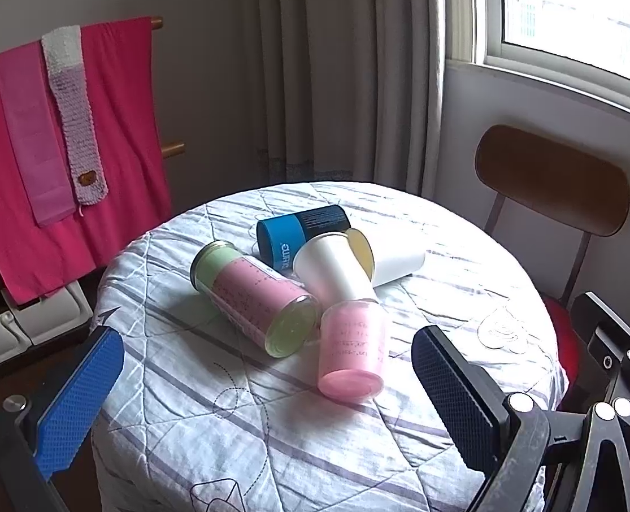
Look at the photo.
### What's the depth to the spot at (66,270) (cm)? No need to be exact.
~94 centimetres

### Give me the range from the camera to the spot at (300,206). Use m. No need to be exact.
~0.56 metres

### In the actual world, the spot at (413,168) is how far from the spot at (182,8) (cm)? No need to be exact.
~113 centimetres

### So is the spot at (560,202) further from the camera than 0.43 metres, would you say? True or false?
true

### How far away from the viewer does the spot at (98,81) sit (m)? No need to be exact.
~0.81 metres

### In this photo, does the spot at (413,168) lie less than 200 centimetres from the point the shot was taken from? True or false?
true

